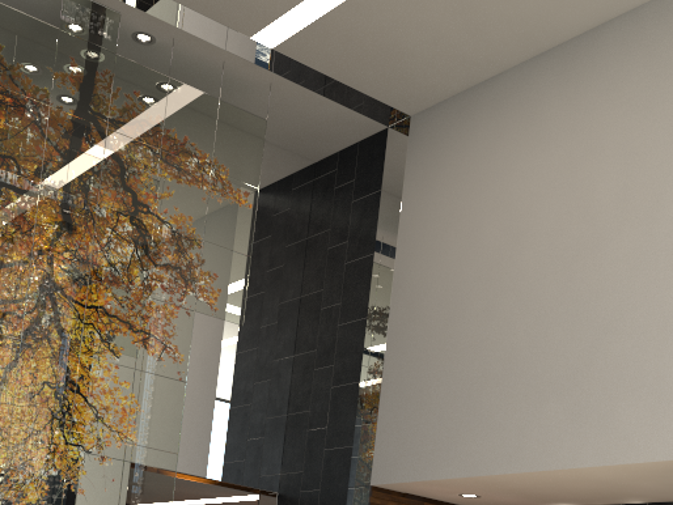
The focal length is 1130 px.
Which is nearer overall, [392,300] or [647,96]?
[647,96]

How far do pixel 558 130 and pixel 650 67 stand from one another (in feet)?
2.59

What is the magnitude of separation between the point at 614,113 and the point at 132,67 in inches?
140

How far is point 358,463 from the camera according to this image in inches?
373

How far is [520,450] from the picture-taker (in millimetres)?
8023

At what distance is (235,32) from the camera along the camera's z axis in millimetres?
9385

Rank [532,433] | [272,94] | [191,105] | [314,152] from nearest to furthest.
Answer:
1. [532,433]
2. [191,105]
3. [272,94]
4. [314,152]

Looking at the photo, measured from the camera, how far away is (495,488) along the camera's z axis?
8.72m

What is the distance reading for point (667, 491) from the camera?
8012 millimetres

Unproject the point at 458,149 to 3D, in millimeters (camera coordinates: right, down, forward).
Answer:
(965, -762, 9641)

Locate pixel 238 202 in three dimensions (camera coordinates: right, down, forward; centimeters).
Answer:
(-78, -38, 959)

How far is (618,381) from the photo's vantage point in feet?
24.7

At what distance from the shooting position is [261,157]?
982cm

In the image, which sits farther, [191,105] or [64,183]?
[191,105]

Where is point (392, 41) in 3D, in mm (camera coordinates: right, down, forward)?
(406, -1483, 9264)

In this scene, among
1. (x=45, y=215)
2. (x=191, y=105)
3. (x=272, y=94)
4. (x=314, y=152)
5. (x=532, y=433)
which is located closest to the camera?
(x=532, y=433)

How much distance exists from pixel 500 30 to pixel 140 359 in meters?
3.50

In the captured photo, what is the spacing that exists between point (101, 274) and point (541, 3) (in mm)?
3593

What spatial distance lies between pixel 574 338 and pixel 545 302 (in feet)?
1.41

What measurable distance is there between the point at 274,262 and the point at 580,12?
139 inches

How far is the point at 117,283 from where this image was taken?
345 inches

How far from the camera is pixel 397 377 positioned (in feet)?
30.8
